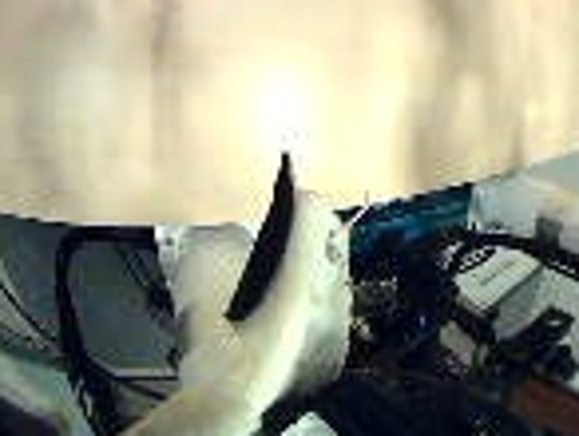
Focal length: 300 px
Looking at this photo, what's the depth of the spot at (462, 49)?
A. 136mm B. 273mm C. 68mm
B.

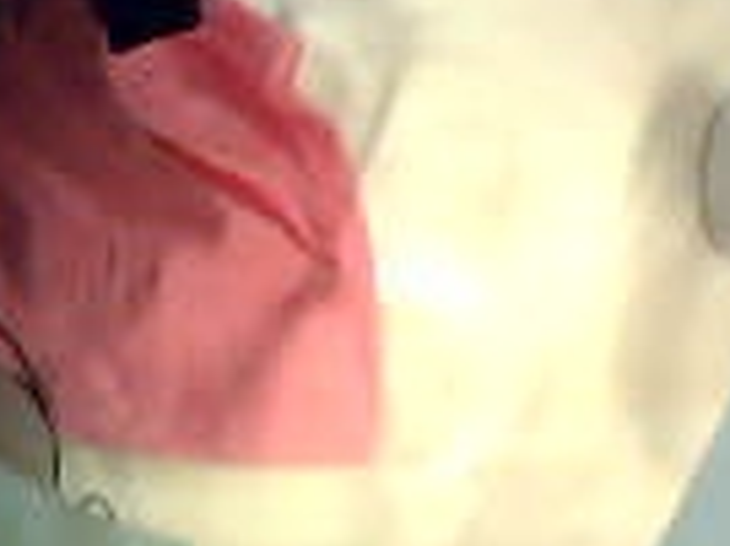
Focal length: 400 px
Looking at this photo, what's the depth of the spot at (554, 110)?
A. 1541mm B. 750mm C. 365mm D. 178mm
D.

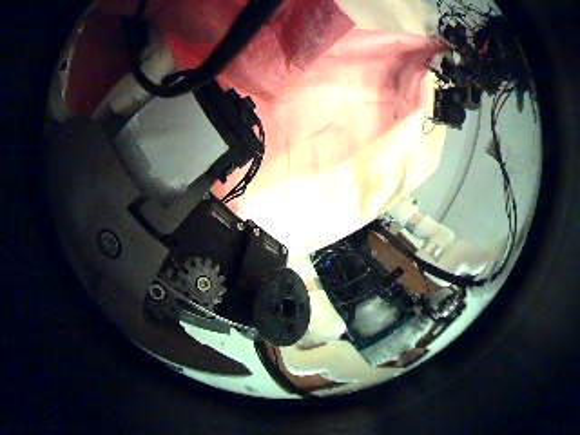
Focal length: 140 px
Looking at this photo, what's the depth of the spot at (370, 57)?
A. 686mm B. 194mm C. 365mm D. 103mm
B.

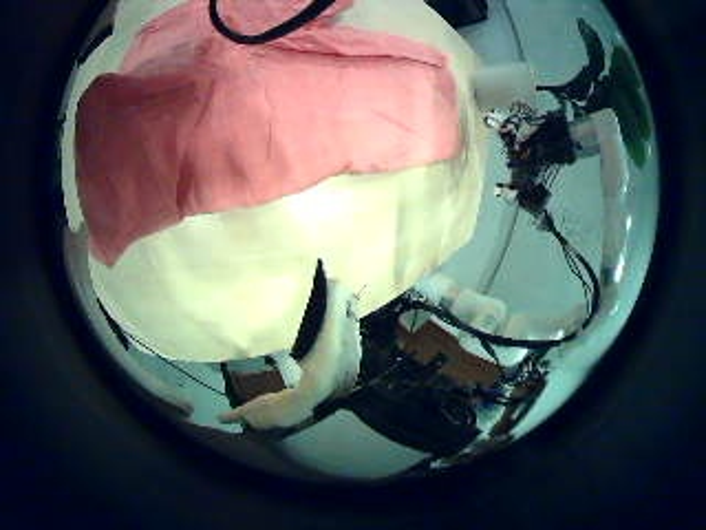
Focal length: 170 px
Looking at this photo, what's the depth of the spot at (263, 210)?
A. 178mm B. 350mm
A.

